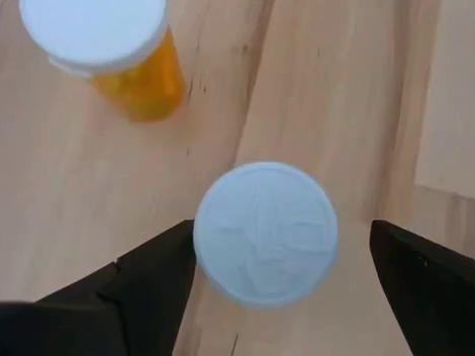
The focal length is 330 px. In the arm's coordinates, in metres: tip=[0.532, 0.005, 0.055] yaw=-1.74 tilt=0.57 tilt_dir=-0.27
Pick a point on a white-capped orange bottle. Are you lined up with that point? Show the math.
White-capped orange bottle: at (101, 32)
Spot straight below the gripper: (289, 232)
Offset right in the image ≈ -0.061 m
Offset up in the image ≈ 0.061 m
Image right, in the arm's axes = (cos(yaw), sin(yaw)) = (cos(-1.74), sin(-1.74)) = (-0.168, -0.986)
Image up, in the arm's axes = (-sin(yaw), cos(yaw)) = (0.986, -0.168)
Move = offset right × image right + offset up × image up = -0.061 × (-0.168, -0.986) + 0.061 × (0.986, -0.168) = (0.070, 0.050) m
Target = tip + move = (0.532, 0.005) + (0.070, 0.050) = (0.602, 0.055) m
Length of the move = √(0.070² + 0.050²) = 0.086 m
Lined up (within 0.02 m)? 0.086 ≥ 0.02, so no
